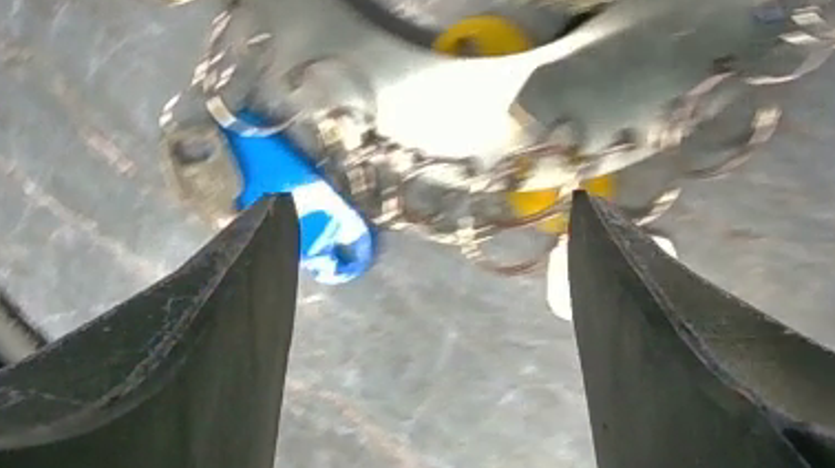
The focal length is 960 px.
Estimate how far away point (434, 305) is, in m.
0.21
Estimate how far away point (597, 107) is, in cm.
18.9
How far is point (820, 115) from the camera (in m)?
0.17
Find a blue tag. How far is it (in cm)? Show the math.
Location: (275, 168)
Opposite edges: (224, 135), (361, 272)
Apparent span = √((361 − 224)² + (272 − 135)²) = 194 px
True span ≈ 4.6 cm
Distance = focal length × true span ÷ apparent span = 960 × 4.6 ÷ 194 = 22.8 cm
